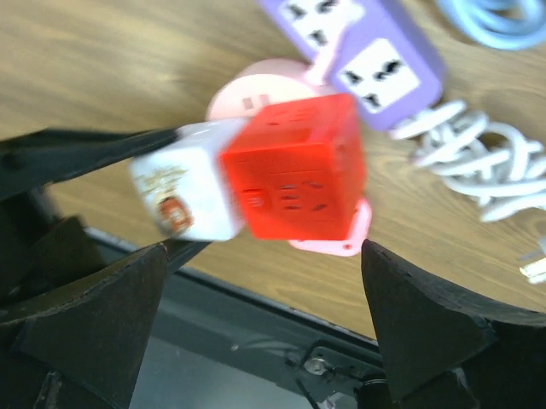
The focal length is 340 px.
(1) Give the vector from the gripper fingertips to the pink round socket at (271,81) in cm, in the camera frame with x right, y down, z forward.
Solution: (0.4, -9.5, 5.3)
(2) Locate the purple power strip relative to the gripper fingertips. Express the answer as x, y, z in cm on the camera axes x right, y down, z forward.
Solution: (6.8, -9.8, 3.5)
